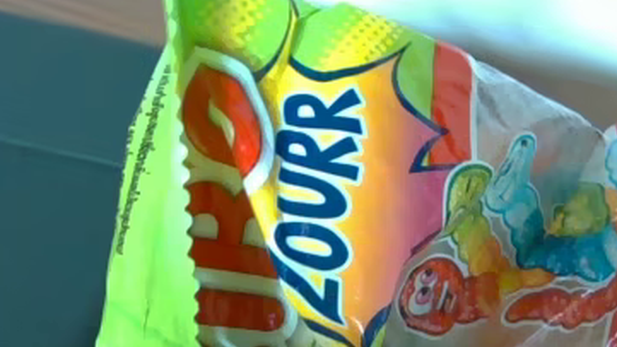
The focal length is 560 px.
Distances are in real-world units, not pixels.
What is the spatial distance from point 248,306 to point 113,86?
0.851 feet

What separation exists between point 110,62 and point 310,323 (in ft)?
0.900

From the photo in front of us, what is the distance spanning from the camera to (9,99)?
32.1 cm

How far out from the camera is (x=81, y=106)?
320 mm

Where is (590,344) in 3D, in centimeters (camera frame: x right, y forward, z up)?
(7.0, 12.9, -4.2)

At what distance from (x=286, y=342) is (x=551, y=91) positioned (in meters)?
0.287

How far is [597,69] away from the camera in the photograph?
1.102 ft

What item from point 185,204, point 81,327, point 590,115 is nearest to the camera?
point 185,204

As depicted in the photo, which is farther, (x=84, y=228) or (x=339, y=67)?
(x=84, y=228)

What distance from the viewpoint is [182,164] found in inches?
3.79

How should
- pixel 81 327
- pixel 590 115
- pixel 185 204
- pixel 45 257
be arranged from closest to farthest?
pixel 185 204 < pixel 81 327 < pixel 45 257 < pixel 590 115

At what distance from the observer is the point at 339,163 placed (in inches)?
3.97

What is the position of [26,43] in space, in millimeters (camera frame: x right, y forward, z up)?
(-159, 335, 73)

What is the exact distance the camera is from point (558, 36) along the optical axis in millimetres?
332

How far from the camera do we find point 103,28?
34.0cm

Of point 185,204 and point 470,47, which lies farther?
point 470,47

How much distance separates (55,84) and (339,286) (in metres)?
0.280

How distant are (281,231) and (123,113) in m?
0.244

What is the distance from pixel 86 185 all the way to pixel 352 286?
23.2cm

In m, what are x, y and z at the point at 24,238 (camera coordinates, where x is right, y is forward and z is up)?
(-0.131, 0.267, -0.031)

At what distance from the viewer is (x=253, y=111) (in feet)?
0.332

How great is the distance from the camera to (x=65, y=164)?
30.3cm

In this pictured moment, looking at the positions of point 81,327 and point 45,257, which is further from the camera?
point 45,257
